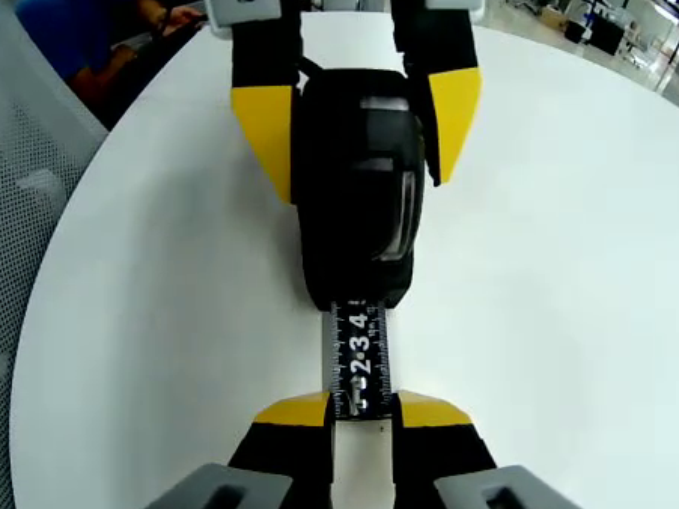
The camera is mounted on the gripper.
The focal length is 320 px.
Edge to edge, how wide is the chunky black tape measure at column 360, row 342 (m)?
0.022 m
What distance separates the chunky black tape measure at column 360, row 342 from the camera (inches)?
5.1 in
